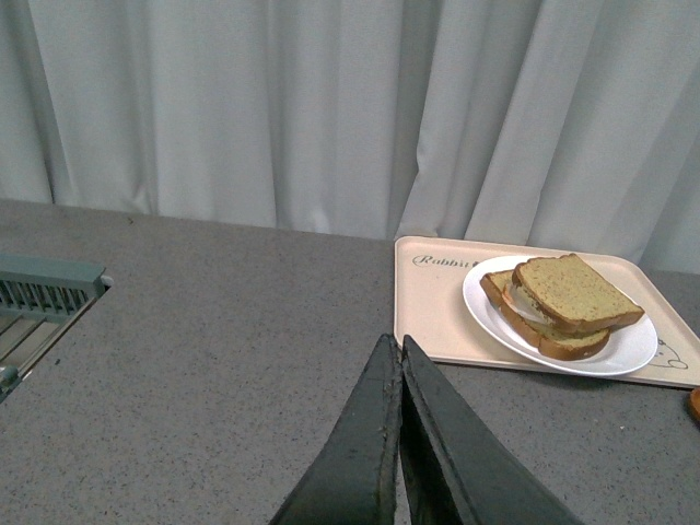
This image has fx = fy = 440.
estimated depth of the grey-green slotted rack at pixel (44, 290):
582mm
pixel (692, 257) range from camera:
685mm
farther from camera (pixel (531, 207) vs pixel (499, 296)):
pixel (531, 207)
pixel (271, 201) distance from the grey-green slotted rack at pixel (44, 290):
339mm
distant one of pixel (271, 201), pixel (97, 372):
pixel (271, 201)
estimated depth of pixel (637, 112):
564mm
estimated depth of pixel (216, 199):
710mm
